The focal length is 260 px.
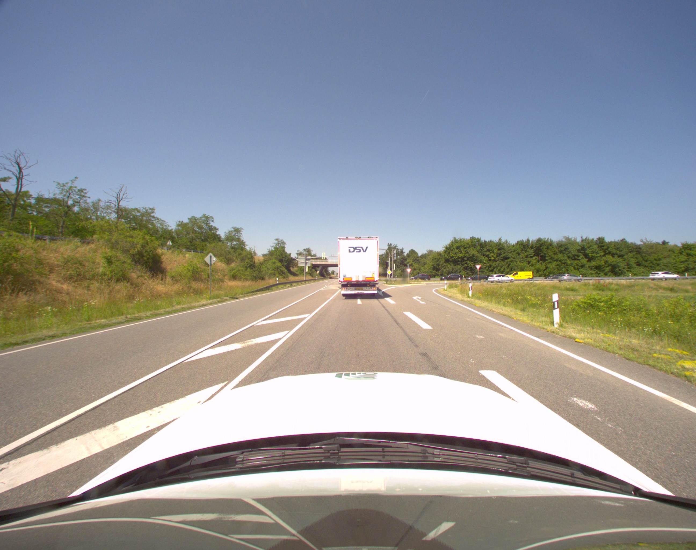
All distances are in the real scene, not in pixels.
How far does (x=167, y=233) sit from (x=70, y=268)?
140 feet

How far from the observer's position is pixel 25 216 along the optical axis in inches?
1039

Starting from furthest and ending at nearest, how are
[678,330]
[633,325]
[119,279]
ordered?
[119,279] > [633,325] > [678,330]

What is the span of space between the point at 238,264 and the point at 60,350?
34.0 m

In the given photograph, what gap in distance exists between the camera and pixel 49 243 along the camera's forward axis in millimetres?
15964

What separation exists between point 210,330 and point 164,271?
19.6 meters

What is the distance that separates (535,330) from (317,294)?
49.9ft

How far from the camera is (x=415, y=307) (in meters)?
11.8

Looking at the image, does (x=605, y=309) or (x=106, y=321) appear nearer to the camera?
(x=106, y=321)

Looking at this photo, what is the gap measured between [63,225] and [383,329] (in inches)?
1457

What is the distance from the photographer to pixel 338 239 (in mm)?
16519

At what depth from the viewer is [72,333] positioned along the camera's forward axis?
719cm

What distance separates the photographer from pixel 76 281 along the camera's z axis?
14446 millimetres

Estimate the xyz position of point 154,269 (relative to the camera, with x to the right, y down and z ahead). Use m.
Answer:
(-16.16, -0.33, 21.17)

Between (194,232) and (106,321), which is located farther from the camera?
(194,232)

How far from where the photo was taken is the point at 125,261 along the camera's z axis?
659 inches

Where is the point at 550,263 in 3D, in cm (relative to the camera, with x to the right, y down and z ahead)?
(4623, -225, 6090)

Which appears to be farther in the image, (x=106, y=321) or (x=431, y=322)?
(x=106, y=321)

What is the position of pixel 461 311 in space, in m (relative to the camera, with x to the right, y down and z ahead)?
(4.25, 1.49, 10.22)

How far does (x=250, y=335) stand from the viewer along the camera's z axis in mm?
6564

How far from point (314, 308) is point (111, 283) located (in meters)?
12.4

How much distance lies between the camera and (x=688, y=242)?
2500 inches

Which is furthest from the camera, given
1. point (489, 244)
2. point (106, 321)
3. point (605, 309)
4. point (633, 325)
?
point (489, 244)
